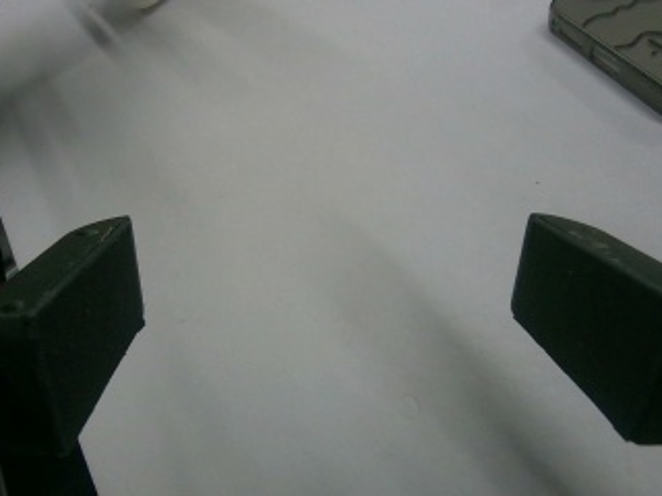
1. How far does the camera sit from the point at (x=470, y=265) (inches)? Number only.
6.2
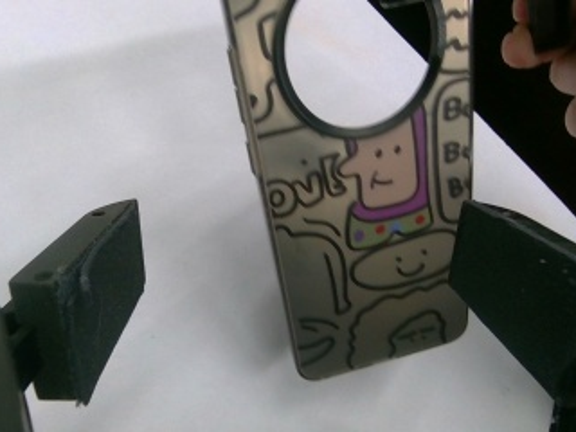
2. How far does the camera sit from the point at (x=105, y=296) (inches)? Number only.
3.0
